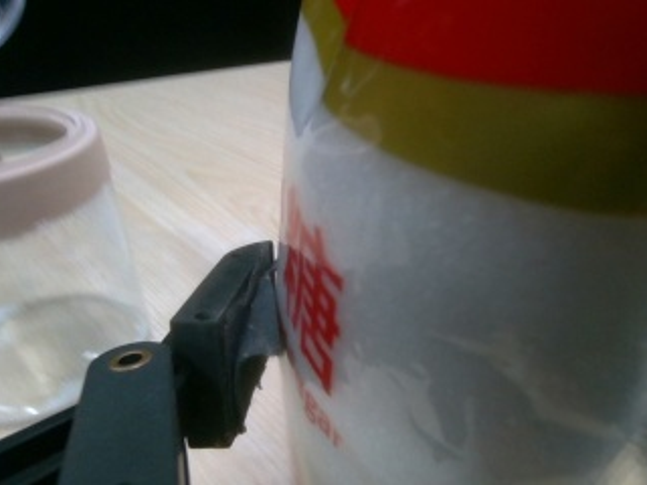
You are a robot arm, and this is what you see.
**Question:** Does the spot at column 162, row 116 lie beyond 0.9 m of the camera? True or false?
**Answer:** False

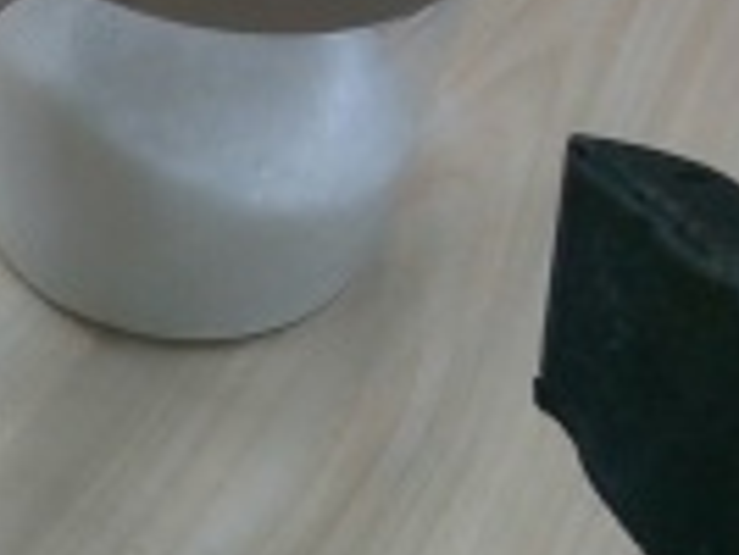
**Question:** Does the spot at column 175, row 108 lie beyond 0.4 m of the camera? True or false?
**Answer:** False

